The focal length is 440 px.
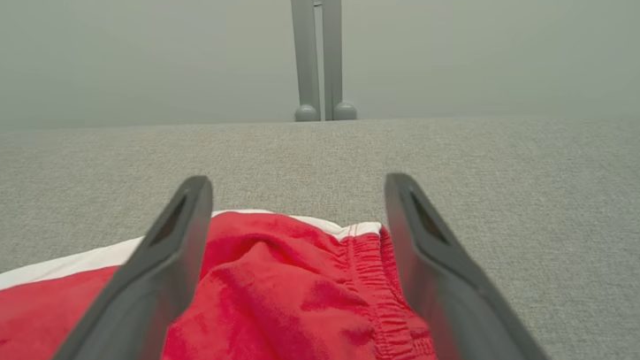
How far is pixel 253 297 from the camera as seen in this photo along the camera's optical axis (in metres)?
0.185

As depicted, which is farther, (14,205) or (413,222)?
(14,205)

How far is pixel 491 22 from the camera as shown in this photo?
2.233 ft

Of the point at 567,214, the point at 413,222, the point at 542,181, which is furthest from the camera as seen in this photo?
the point at 542,181

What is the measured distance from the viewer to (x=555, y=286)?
0.859 ft

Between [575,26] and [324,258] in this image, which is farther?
[575,26]

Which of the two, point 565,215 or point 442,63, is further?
point 442,63

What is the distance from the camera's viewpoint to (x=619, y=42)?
2.258 ft

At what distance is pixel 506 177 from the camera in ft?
1.155

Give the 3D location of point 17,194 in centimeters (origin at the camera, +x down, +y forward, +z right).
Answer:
(1.3, 34.7, -25.7)

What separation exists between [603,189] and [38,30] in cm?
82.6

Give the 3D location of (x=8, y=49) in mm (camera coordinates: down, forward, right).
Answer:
(-233, 713, -557)

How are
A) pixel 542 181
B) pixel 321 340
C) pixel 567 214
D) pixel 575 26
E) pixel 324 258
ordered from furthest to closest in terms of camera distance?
pixel 575 26, pixel 542 181, pixel 567 214, pixel 324 258, pixel 321 340

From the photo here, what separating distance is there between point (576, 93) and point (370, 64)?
34.0cm

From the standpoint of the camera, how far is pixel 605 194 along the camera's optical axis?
0.332m

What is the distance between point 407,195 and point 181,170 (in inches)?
11.91

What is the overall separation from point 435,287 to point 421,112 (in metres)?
0.727

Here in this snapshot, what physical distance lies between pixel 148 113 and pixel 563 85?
0.723m

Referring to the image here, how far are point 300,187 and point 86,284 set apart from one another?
16.9 cm

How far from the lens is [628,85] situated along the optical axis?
728mm

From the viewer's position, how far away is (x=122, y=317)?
0.224ft

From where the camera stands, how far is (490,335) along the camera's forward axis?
7.0 cm

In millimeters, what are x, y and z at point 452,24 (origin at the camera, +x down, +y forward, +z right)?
(-244, 685, 207)
